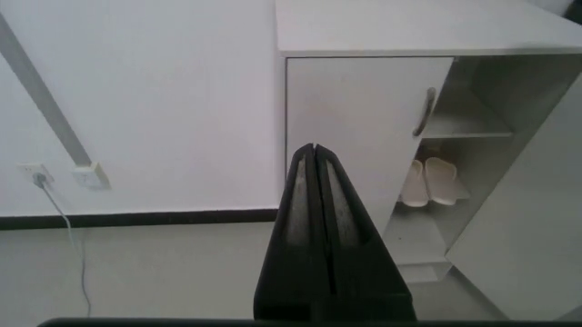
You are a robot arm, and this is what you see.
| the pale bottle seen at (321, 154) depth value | Not in frame |
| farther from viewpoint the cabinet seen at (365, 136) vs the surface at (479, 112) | The surface at (479, 112) |
